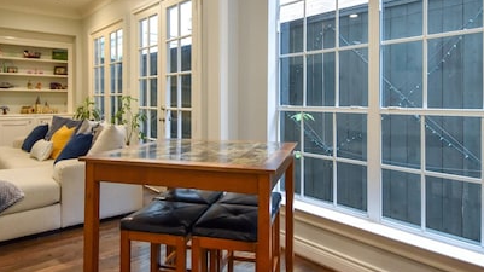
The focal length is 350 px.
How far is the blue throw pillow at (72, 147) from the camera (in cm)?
327.3
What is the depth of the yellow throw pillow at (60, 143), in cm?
400.8
